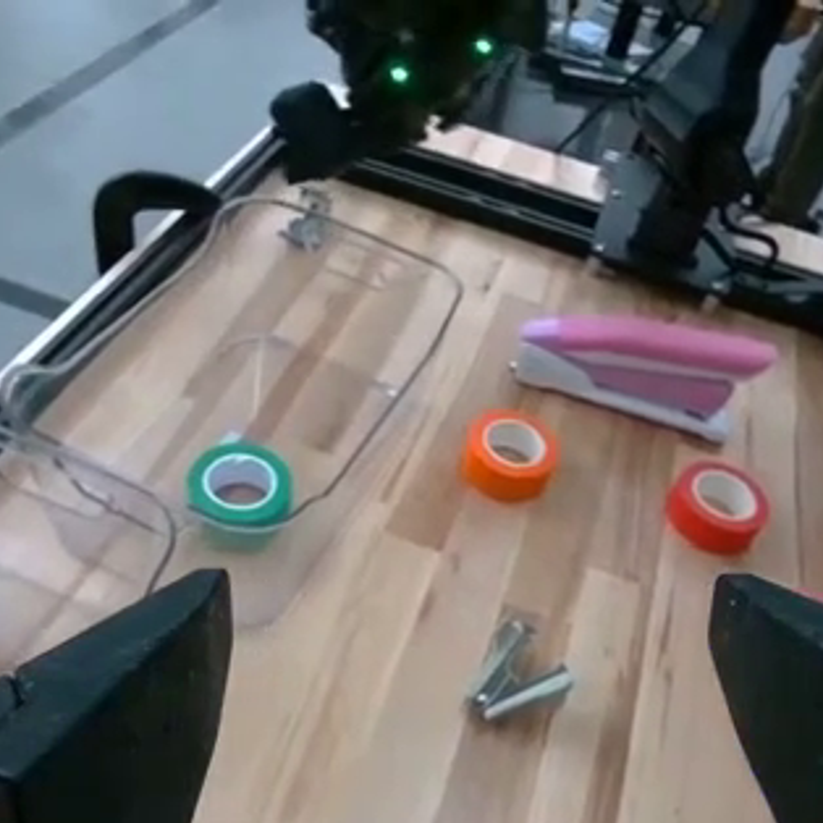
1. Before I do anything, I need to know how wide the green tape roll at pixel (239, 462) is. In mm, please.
58
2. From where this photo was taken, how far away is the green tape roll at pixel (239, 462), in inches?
19.8
